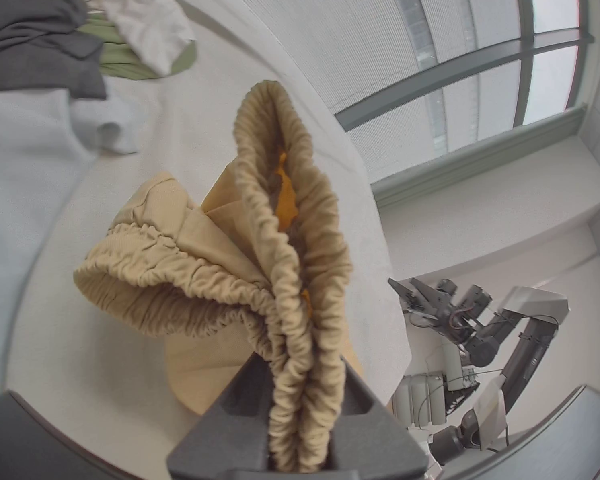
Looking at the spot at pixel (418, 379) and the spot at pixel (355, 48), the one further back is the spot at pixel (418, 379).
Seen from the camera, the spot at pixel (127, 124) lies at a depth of 123 mm.
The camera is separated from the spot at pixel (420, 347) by 2054 mm.
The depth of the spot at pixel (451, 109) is 1157 mm.
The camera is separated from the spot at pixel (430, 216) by 1831 mm.
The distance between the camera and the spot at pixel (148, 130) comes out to 159 mm.
